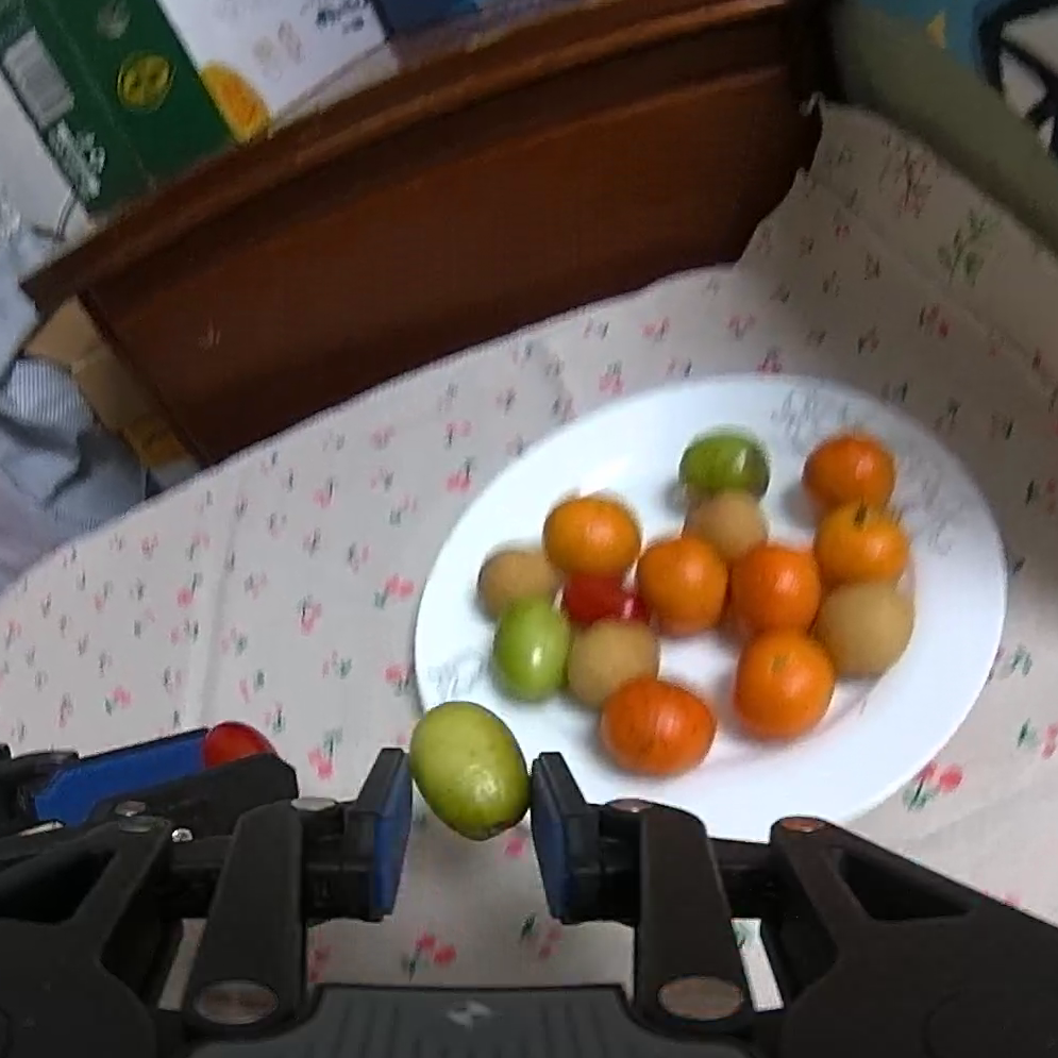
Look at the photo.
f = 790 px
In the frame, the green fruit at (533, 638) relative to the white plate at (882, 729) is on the left.
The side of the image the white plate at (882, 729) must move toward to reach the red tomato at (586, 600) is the left.
